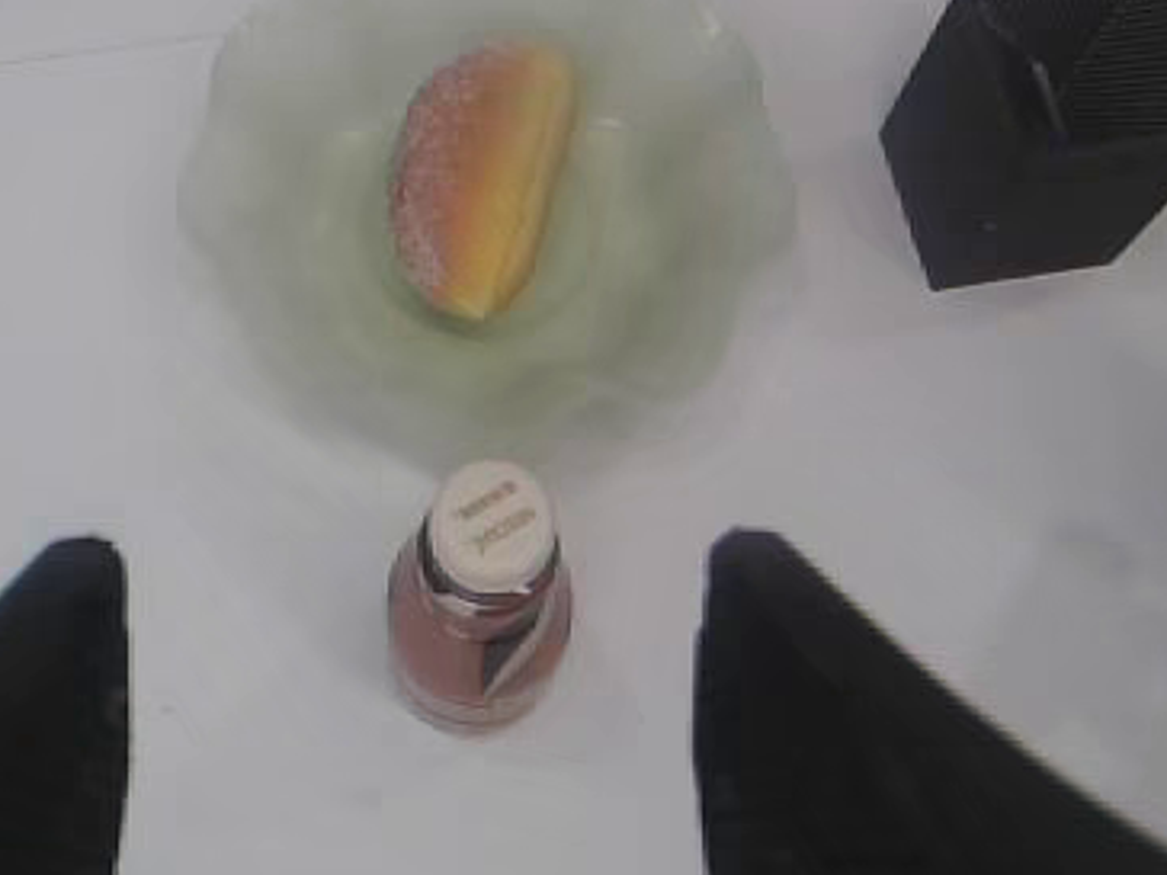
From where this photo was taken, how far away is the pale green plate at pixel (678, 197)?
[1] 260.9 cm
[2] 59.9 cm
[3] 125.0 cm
[2] 59.9 cm

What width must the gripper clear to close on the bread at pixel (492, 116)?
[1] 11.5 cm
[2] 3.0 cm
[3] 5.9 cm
[3] 5.9 cm

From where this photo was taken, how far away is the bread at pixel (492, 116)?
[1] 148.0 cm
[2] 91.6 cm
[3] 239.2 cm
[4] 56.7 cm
[4] 56.7 cm

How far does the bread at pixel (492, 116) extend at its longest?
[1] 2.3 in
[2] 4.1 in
[2] 4.1 in

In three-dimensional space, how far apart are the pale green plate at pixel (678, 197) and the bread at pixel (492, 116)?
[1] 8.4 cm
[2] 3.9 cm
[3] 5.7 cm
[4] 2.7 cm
[1] 8.4 cm

